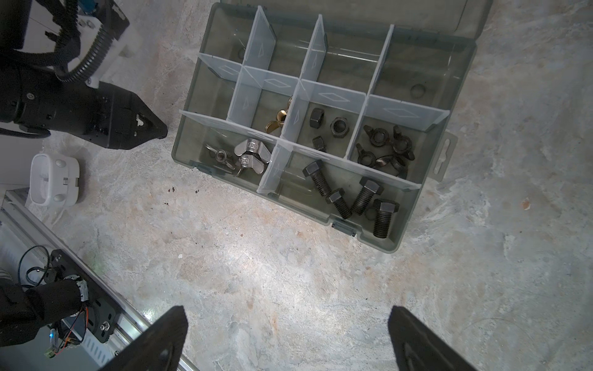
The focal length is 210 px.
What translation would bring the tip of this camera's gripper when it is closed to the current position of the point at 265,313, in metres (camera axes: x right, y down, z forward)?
(-0.029, 0.100, 0.201)

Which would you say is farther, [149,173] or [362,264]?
[149,173]

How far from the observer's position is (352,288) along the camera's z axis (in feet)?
0.86

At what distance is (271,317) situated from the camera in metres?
0.29

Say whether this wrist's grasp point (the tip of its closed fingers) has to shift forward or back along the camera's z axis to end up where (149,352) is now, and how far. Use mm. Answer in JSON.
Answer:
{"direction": "back", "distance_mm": 27}

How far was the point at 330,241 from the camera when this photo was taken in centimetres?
27.0

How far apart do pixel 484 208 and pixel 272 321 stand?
286 mm

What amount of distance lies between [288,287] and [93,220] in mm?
401

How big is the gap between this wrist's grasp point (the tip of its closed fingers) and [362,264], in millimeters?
192

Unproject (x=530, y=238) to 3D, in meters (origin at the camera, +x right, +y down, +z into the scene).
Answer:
(0.249, 0.036, 0.211)

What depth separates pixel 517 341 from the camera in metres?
0.21

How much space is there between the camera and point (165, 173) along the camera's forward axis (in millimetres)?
350

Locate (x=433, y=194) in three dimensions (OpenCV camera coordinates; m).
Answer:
(0.169, -0.005, 0.237)

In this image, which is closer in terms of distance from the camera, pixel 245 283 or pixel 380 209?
pixel 380 209

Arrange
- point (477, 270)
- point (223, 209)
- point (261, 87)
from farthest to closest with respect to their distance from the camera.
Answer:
point (223, 209) → point (261, 87) → point (477, 270)

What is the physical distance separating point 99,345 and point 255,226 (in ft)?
1.25

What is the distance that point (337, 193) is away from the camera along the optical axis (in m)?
0.24

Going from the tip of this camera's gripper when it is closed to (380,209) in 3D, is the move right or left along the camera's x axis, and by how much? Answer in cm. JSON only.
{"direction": "right", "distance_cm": 10.5}

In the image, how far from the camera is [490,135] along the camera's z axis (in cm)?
22.2

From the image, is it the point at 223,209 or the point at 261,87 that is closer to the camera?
the point at 261,87

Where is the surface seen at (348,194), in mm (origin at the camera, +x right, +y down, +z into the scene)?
(78, -5, 262)

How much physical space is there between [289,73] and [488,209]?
28.1cm

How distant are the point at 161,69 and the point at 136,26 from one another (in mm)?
98

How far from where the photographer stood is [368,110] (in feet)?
0.79

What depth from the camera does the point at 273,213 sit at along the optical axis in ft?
0.96

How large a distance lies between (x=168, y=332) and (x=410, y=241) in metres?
0.25

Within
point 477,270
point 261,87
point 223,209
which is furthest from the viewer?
point 223,209
